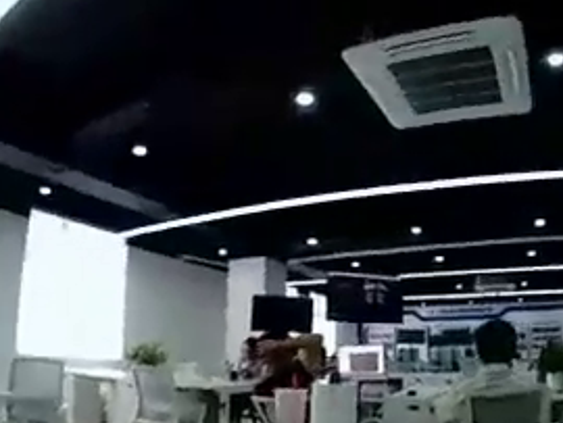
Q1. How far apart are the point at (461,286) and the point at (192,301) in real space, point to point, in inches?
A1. 150.6 in

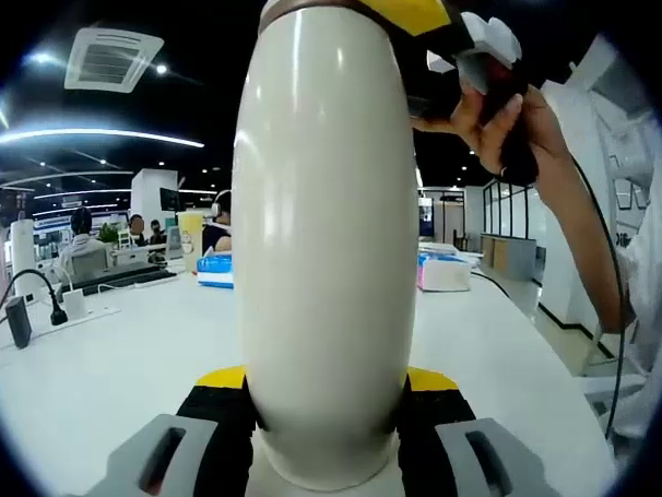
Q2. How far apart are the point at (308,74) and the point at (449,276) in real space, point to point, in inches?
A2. 16.1 in

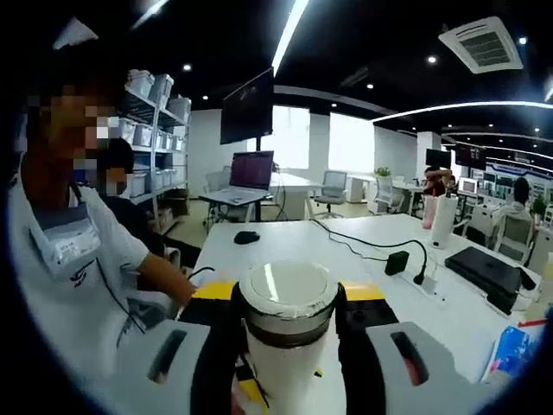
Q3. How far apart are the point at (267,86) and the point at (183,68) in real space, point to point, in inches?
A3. 124.6 in

